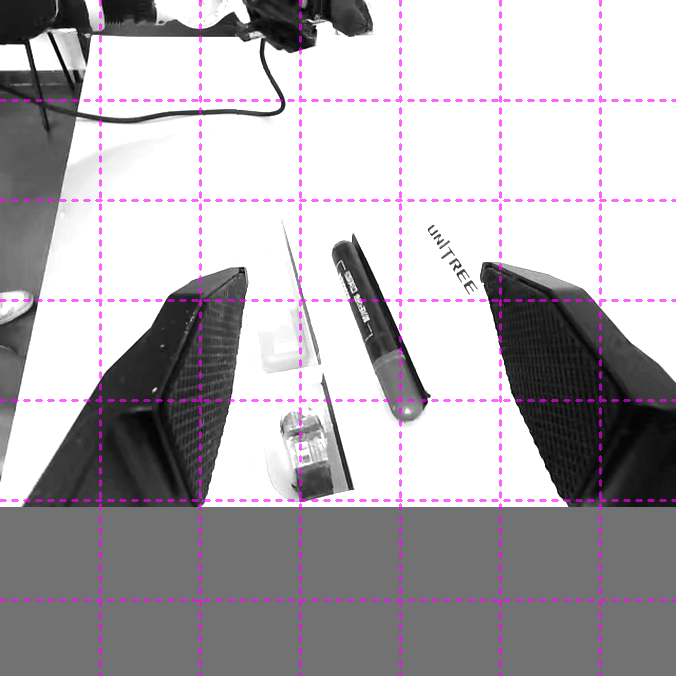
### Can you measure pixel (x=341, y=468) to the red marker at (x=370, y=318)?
About 79 millimeters, straight-line.

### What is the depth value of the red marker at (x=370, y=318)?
237 millimeters.

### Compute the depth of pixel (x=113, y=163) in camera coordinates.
Somewhere near 356 millimeters.

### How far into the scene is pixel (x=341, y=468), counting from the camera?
The depth is 191 millimeters.

